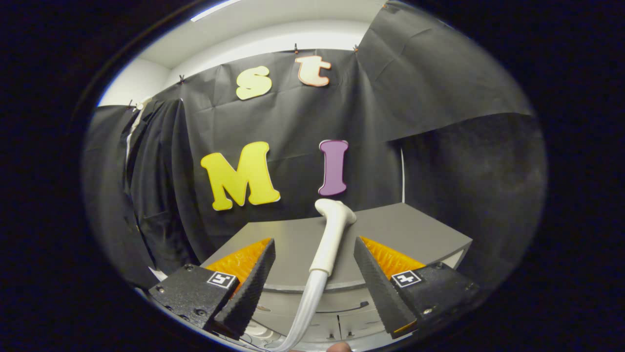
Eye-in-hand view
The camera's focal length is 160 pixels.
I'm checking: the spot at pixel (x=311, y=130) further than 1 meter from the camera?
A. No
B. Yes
A.
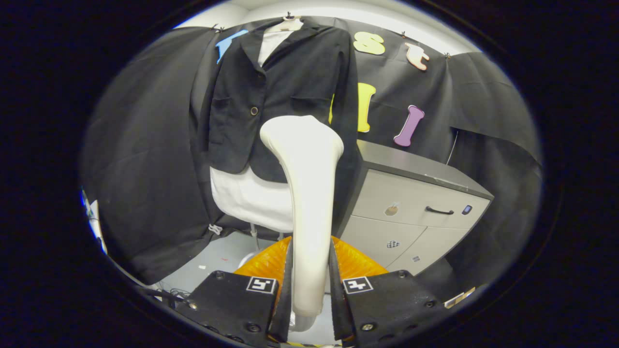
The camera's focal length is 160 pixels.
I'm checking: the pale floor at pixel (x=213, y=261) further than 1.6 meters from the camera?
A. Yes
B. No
B.
